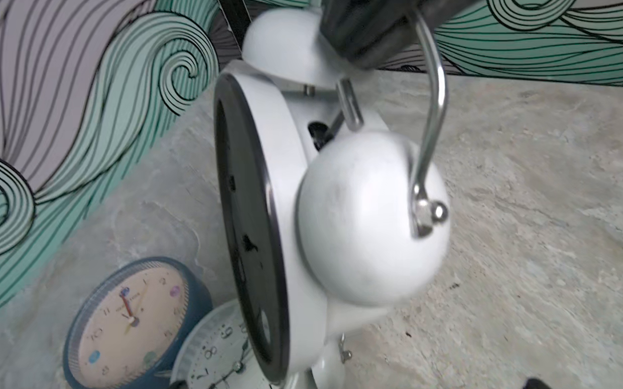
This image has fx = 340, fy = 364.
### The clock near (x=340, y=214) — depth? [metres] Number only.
0.093

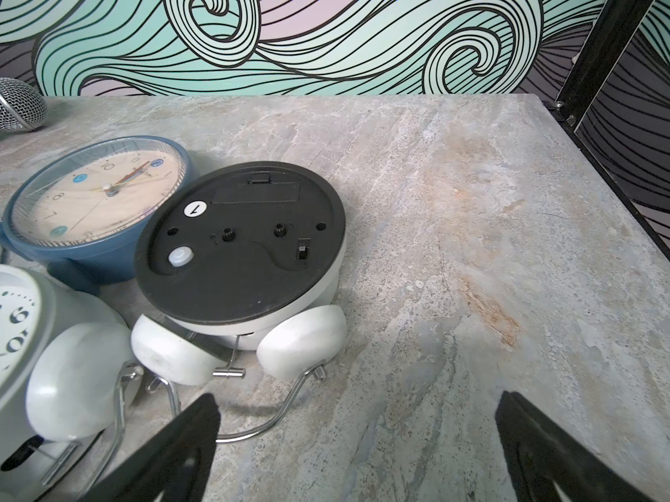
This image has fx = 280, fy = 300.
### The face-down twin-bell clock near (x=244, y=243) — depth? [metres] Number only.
0.170

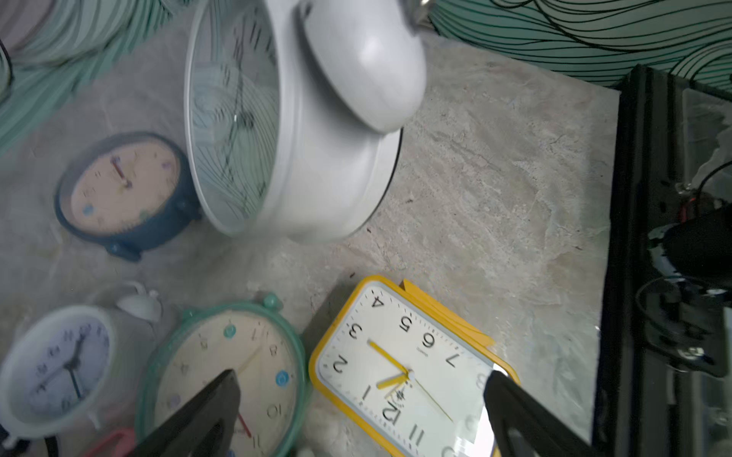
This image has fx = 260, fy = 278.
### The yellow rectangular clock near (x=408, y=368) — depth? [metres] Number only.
0.203

